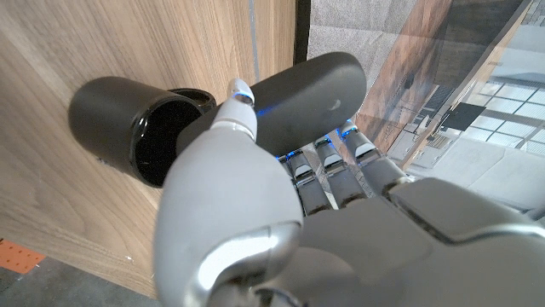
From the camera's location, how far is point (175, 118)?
21.6cm

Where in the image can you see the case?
(311,89)

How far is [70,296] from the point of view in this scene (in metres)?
0.827

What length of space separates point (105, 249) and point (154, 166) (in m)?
0.167

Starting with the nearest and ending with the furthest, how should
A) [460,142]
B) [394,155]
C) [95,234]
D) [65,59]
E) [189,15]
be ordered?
[65,59]
[95,234]
[189,15]
[460,142]
[394,155]

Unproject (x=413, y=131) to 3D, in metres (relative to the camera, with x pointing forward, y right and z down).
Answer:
(0.606, 0.450, -0.092)

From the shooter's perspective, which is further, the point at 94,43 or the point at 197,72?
the point at 197,72

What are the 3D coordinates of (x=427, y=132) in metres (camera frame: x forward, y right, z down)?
(0.589, 0.479, -0.086)

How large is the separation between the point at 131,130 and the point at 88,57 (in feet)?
0.357

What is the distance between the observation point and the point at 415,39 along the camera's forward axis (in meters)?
0.465

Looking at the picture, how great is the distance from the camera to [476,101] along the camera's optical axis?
1.599ft

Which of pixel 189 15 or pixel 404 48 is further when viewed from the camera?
pixel 404 48

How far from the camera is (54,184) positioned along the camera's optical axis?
0.200m

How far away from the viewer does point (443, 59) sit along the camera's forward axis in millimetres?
463

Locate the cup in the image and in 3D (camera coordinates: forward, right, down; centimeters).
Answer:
[140,128], at (16.0, -11.2, -2.7)

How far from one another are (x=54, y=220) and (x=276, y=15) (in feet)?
1.819

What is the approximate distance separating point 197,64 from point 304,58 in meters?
0.439

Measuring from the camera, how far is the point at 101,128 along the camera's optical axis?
0.563ft

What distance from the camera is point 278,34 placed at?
1.738 ft
